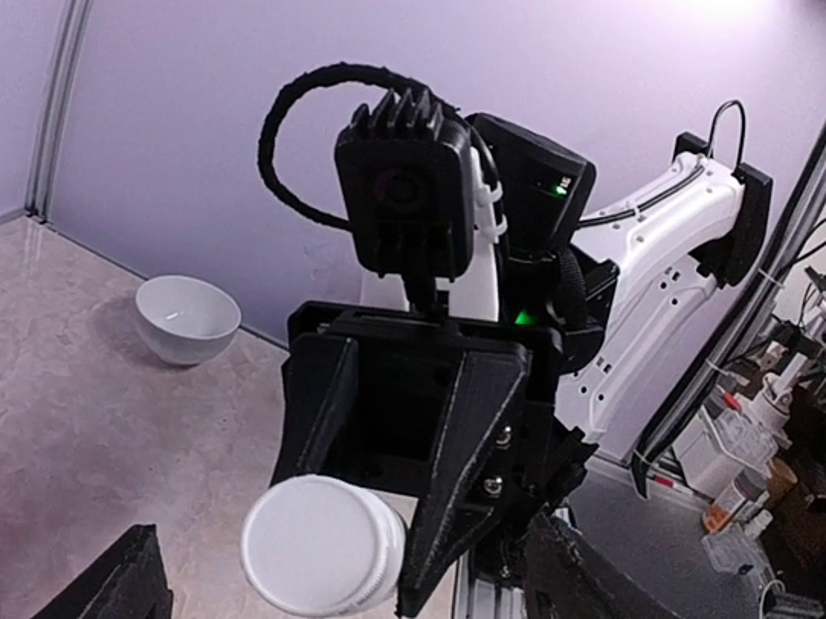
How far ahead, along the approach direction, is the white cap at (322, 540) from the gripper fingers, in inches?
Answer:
0.6in.
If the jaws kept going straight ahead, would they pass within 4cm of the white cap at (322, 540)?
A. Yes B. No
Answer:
A.
